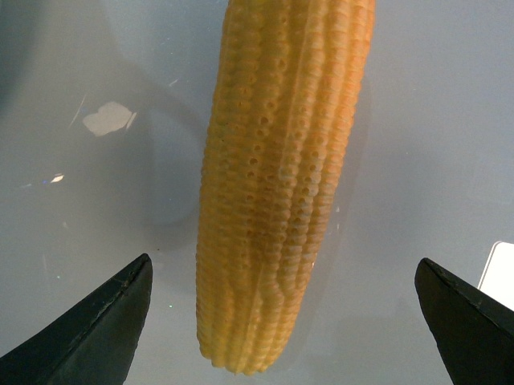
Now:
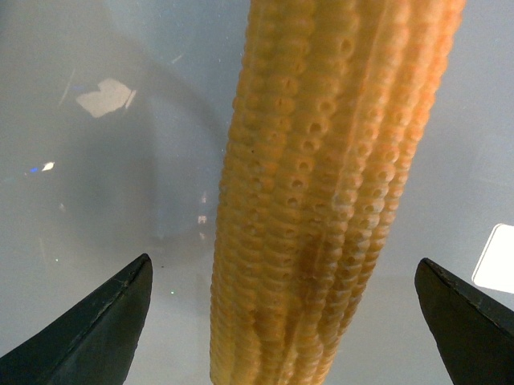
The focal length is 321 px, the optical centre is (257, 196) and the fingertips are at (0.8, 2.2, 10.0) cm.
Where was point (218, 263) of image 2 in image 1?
[202, 232]
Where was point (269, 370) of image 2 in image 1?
[241, 317]
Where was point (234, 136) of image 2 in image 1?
[210, 132]
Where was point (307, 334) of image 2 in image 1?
[268, 282]
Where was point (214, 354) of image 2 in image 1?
[199, 312]
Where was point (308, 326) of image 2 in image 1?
[269, 275]
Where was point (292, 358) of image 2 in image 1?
[258, 305]
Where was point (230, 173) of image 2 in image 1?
[208, 160]
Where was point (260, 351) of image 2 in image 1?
[233, 300]
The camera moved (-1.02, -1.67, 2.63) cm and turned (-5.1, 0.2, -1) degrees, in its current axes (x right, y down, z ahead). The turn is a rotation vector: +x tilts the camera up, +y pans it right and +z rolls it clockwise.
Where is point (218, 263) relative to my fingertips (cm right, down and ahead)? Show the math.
In image 1: (202, 232)
Lens distortion: small
Corrected for the turn = (202, 232) rotated by (5.1, -0.2, 1) degrees = (201, 202)
Shift in y = 202 − 263 = -61 px
Pixels from centre = 202 − 196 = 6 px
Depth = (focal length × move down − pixels from centre × move ahead) ÷ shift = (321 × (-1.67) − 6 × 2.63) ÷ (-61) = (-536.07 − 15.78) ÷ (-61) = -551.85 ÷ (-61) = 9.0 cm
Right of the camera = (x − centre x) × depth ÷ focal length = (218 − 257) × 9.0 ÷ 321 = -1.1 cm
Down from the camera = (y − centre y) × depth ÷ focal length = (263 − 196) × 9.0 ÷ 321 = 1.9 cm
Offset = (right, down, depth) − fingertips = (-1.1, 1.9, 9.0) − (0.8, 2.2, 10.0) = (-1.9, -0.3, -1.0) cm
Between the fingers? yes
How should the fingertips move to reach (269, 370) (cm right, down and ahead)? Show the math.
In image 1: (241, 317)
Lens distortion: small
Corrected for the turn = (241, 317) rotated by (5.1, -0.2, 1) degrees = (239, 285)
Shift in y = 285 − 370 = -85 px
Pixels from centre = 285 − 196 = 89 px
Depth = (focal length × move down − pixels from centre × move ahead) ÷ shift = (321 × (-1.67) − 89 × 2.63) ÷ (-85) = (-536.07 − 234.07) ÷ (-85) = -770.14 ÷ (-85) = 9.1 cm
Right of the camera = (x − centre x) × depth ÷ focal length = (269 − 257) × 9.1 ÷ 321 = 0.3 cm
Down from the camera = (y − centre y) × depth ÷ focal length = (370 − 196) × 9.1 ÷ 321 = 4.9 cm
Offset = (right, down, depth) − fingertips = (0.3, 4.9, 9.1) − (0.8, 2.2, 10.0) = (-0.5, 2.7, -0.9) cm
Between the fingers? no
